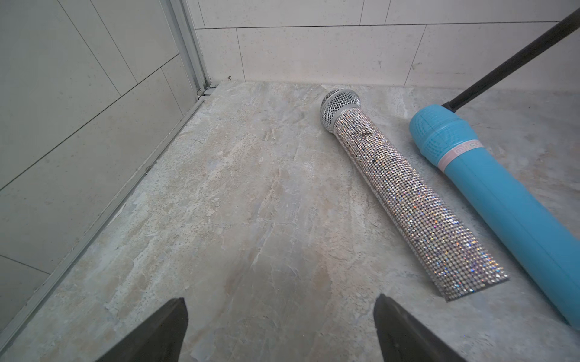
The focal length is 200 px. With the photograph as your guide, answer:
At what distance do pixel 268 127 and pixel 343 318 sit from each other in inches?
9.53

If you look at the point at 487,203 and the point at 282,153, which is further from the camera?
the point at 282,153

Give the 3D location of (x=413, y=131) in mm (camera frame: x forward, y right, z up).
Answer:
(240, 155, 63)

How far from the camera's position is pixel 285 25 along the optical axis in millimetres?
369

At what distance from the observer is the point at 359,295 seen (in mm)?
154

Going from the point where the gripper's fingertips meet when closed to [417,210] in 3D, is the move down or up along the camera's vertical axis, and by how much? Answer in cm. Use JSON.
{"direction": "up", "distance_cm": 3.4}

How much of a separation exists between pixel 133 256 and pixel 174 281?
53 mm

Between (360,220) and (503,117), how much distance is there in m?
0.28

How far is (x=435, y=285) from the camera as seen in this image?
14.9 centimetres

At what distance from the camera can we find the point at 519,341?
0.428ft

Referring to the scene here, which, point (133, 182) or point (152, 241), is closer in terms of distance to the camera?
point (152, 241)

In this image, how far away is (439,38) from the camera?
0.34 metres

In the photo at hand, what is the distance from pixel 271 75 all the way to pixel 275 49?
4.5 cm

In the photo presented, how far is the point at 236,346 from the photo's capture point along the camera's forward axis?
0.14m

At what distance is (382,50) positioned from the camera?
366mm

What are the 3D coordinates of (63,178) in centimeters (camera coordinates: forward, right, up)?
(21.4, -23.2, 1.1)

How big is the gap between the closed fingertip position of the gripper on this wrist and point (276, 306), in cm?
6.6

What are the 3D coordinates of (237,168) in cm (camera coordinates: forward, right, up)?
(24.7, -5.5, 2.3)

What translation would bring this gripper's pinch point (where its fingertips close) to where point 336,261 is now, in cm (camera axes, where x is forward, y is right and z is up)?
(7.4, 4.5, -0.7)

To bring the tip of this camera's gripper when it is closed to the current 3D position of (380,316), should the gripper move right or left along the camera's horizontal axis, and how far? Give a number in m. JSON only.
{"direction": "right", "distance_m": 0.042}

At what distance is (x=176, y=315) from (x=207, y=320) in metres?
0.07

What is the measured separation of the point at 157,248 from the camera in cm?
18.9

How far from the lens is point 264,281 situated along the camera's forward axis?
6.45 inches

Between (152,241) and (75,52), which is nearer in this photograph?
(152,241)

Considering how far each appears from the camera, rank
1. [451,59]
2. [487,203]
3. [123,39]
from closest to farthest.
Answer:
[487,203] → [123,39] → [451,59]

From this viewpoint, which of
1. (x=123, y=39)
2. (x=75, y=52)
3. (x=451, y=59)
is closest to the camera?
(x=75, y=52)

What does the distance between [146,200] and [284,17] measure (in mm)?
363
